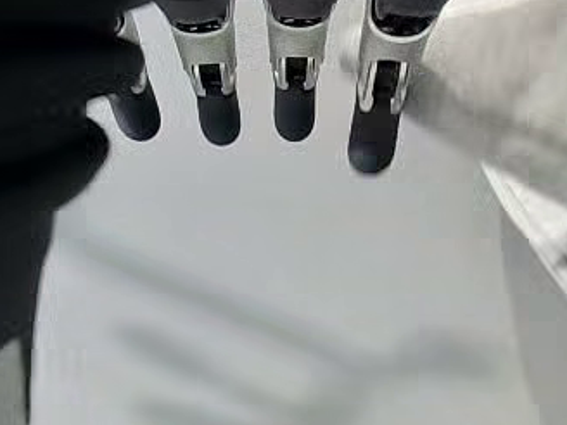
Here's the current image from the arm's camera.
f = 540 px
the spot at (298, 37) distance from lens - 13.8 centimetres.
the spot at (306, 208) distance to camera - 50.0 centimetres.
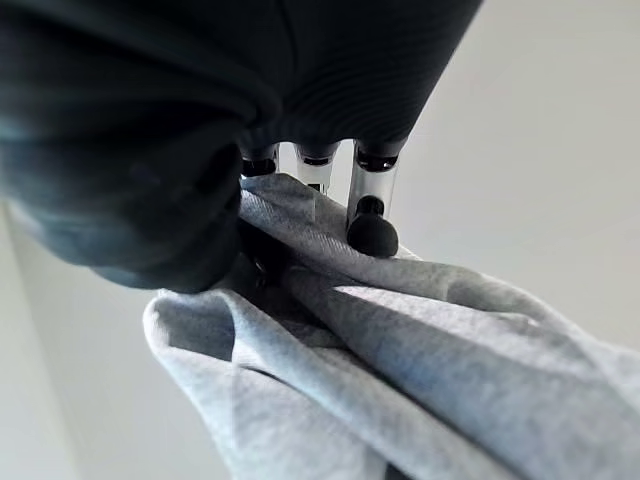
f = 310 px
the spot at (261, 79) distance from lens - 5.7 centimetres.
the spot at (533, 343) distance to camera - 7.9 centimetres.
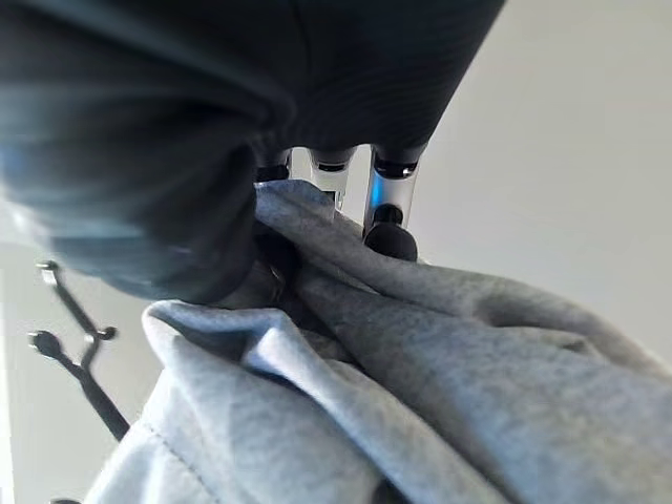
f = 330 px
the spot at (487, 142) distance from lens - 45.2 centimetres.
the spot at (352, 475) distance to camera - 6.2 centimetres.
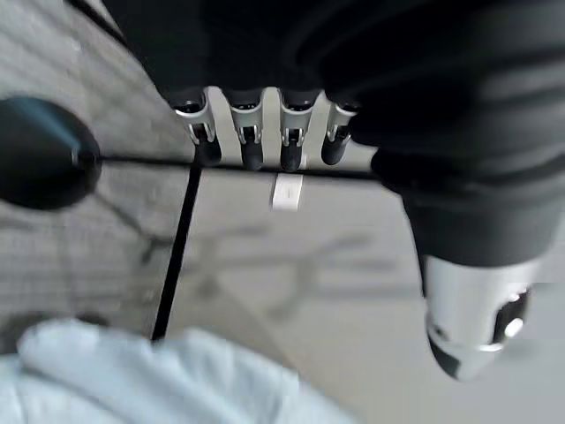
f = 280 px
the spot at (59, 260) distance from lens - 59.1 centimetres.
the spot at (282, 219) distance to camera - 81.2 centimetres.
